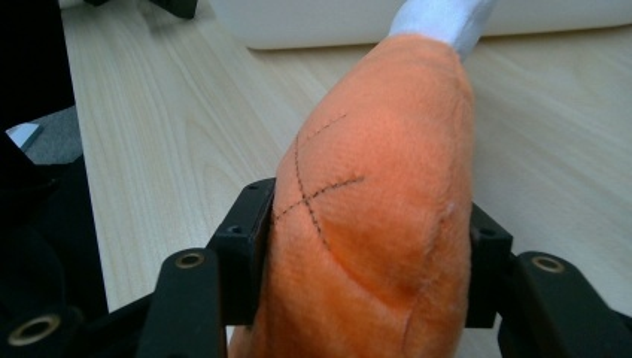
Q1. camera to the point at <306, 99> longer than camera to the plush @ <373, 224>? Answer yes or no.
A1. yes

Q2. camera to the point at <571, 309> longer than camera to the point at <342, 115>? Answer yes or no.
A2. no

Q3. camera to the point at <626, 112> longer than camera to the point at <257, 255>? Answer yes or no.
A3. yes

